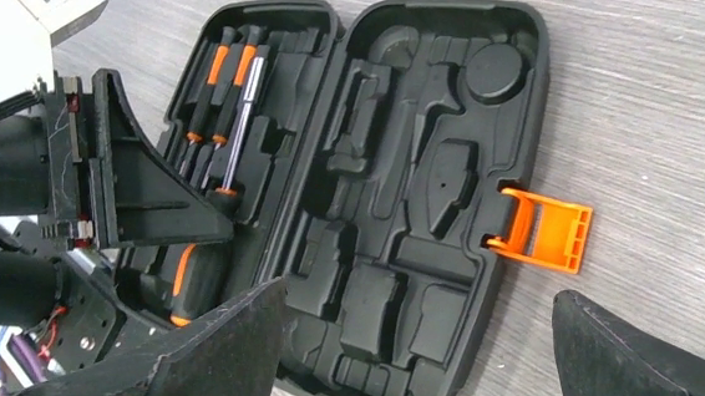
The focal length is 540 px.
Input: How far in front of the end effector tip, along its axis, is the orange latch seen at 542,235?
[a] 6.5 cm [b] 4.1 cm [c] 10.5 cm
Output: [c]
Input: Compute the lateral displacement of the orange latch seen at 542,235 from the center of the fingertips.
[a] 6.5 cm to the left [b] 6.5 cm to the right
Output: [b]
